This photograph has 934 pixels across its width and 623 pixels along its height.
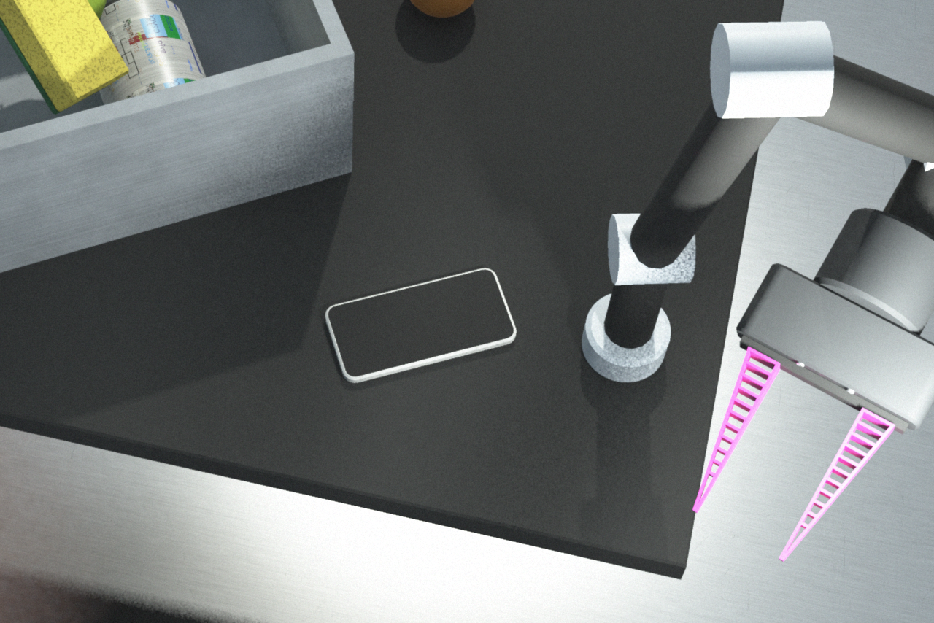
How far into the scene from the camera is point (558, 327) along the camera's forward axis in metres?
1.604

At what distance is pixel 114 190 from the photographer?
1.555m

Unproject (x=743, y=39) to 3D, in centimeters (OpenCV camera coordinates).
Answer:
(14.8, -14.6, 105.7)

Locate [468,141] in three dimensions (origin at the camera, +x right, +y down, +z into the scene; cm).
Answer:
(0.2, -14.5, 168.3)

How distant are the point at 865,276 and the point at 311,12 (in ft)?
1.835

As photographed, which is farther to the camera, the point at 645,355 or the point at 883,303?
the point at 645,355

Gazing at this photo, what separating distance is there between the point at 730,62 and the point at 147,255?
0.693 meters

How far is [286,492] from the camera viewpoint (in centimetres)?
231.4

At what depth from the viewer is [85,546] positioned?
226.7 cm

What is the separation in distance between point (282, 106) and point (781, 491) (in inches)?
40.77

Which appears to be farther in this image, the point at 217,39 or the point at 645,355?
the point at 217,39

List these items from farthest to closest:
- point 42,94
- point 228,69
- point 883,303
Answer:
1. point 228,69
2. point 42,94
3. point 883,303

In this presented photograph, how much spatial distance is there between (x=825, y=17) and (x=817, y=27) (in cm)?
167.2

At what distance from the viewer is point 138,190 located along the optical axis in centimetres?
156.7

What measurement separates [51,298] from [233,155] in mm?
188

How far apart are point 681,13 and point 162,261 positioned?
1.697 ft

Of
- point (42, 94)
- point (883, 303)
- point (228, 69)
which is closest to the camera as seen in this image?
point (883, 303)

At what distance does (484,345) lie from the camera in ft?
5.193

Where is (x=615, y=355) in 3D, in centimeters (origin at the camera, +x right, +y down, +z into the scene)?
(11.7, 3.5, 155.5)

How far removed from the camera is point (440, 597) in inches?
89.14

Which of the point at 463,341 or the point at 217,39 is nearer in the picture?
the point at 463,341

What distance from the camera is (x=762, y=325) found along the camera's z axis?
1.209 m

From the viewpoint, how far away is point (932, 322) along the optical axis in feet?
8.123
